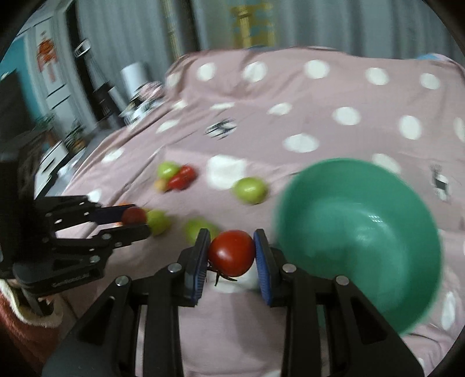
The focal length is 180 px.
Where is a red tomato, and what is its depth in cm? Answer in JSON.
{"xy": [231, 251], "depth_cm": 10.0}
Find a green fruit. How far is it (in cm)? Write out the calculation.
Pixel: (250, 190)
Edge pixels: (236, 182), (265, 197)
Apparent size = √((265 − 236)² + (197 − 182)²) = 33 px
Physical size ≈ 4.8 cm
Depth = focal length × physical size ÷ apparent size = 180 × 4.8 ÷ 33 = 26.2 cm
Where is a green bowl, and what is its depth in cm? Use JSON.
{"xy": [348, 217], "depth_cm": 20.5}
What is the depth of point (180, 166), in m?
0.316
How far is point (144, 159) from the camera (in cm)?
38.8
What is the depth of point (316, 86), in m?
0.423
